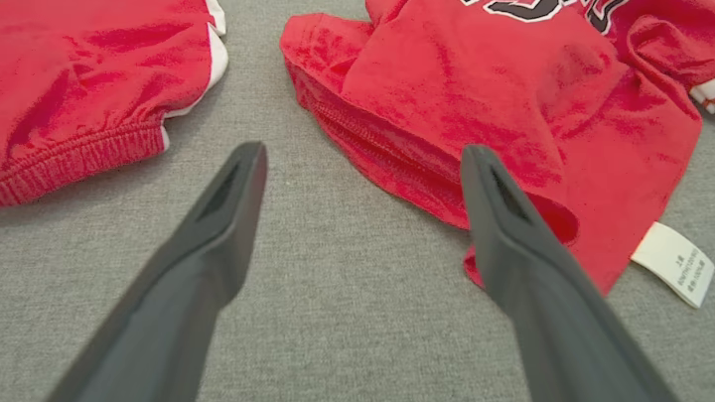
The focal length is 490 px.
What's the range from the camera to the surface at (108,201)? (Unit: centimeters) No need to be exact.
22 cm or so.
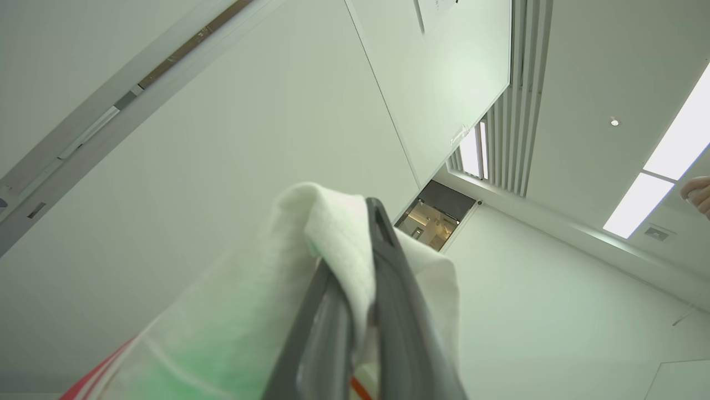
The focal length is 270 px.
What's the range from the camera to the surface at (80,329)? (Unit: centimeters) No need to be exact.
57 cm or so.
